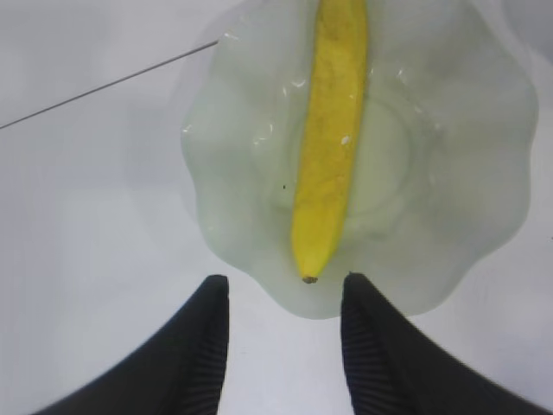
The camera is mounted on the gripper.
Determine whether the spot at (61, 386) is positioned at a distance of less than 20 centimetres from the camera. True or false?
False.
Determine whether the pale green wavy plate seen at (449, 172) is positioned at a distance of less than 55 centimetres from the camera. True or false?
True.
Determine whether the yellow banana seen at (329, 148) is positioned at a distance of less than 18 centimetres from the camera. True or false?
False.
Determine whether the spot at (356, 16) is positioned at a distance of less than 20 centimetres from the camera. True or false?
False.
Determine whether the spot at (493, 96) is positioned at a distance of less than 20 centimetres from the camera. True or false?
False.
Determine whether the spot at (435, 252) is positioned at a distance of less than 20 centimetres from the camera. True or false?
False.
